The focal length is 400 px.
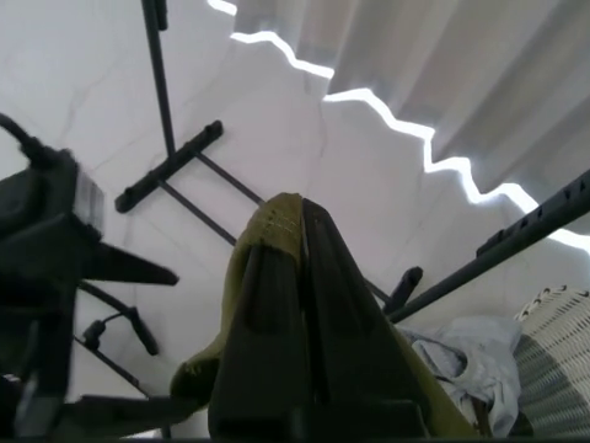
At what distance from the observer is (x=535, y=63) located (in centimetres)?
98.9

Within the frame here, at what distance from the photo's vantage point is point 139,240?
39.43 inches

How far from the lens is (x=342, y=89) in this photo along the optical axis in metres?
1.357

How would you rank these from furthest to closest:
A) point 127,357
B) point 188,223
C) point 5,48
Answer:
1. point 5,48
2. point 188,223
3. point 127,357

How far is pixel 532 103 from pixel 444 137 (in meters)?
0.249

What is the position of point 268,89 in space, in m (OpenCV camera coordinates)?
(-0.093, -0.450, 1.338)

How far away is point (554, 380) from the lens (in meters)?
0.752

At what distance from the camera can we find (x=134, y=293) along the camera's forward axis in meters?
0.936

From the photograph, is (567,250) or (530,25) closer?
(530,25)

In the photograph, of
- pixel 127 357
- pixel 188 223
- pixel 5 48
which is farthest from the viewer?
pixel 5 48

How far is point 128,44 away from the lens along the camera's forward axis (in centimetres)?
132.2

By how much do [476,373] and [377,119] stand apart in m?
1.027

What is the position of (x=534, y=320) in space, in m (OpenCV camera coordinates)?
(0.413, 0.172, 0.720)

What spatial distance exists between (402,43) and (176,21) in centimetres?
81.6

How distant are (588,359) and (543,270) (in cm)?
57.2

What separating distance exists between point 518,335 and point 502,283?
64.4 cm

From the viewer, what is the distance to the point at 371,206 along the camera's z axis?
1194 millimetres

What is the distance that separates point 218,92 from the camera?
1.292 m

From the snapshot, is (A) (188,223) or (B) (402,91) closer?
(A) (188,223)

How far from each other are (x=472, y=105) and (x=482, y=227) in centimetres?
36.0

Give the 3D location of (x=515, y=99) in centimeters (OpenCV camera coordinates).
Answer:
(56.9, -31.8, 107.2)

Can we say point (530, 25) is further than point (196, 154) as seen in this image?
No

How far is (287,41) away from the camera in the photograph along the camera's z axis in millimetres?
1413
